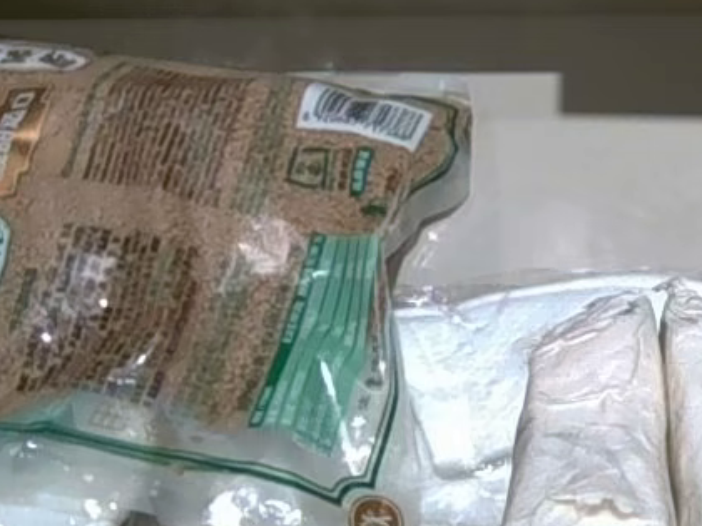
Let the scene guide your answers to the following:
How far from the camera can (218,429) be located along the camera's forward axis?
16.05 inches

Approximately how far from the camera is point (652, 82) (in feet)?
1.606

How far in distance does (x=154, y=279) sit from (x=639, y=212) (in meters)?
0.205

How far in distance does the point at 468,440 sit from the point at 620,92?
0.184 meters

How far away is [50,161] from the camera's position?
467 millimetres

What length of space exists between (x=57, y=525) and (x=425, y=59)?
0.848 ft

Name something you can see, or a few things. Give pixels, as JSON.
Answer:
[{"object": "wrapped slippers", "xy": [592, 374]}]

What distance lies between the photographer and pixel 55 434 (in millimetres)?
419

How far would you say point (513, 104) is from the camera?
1.642 ft

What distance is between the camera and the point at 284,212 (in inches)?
17.80

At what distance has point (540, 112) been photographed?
49.6cm

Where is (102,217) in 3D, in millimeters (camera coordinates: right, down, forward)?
(-94, -16, 455)

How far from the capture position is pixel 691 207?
46.6 cm

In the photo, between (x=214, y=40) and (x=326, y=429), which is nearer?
(x=326, y=429)

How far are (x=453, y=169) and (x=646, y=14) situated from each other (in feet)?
0.393

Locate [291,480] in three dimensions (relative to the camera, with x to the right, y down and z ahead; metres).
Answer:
(-0.020, 0.079, 0.395)
